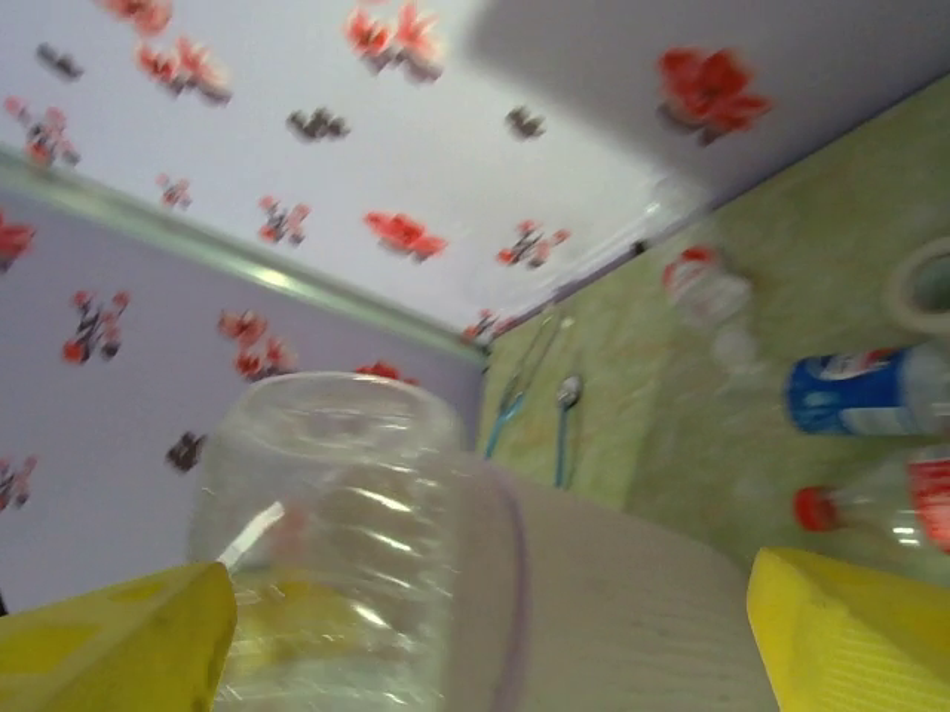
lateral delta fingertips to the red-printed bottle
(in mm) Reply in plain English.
Roughly 239 mm to the right for the red-printed bottle.
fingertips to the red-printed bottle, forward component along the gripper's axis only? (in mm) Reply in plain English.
195 mm or so.
